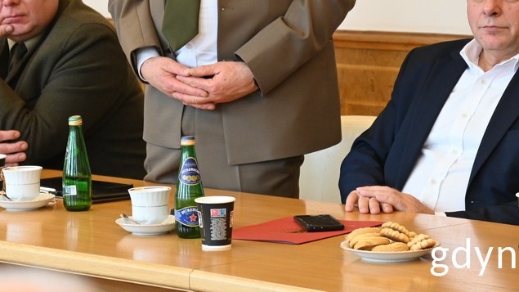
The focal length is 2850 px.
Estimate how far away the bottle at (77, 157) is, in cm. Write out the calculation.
Endpoints: (77, 115), (76, 211)
Actual span ≈ 20.6 cm
Apparent span = √((77 - 76)² + (211 - 115)²) = 96 px
Depth = focal length · actual span / apparent span = 2850 · 20.6 / 96 = 611.6 cm
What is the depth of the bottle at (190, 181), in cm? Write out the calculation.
Endpoints: (193, 137), (184, 238)
Actual span ≈ 20.0 cm
Apparent span = √((193 - 184)² + (238 - 137)²) = 101 px
Depth = focal length · actual span / apparent span = 2850 · 20.0 / 101 = 564.4 cm
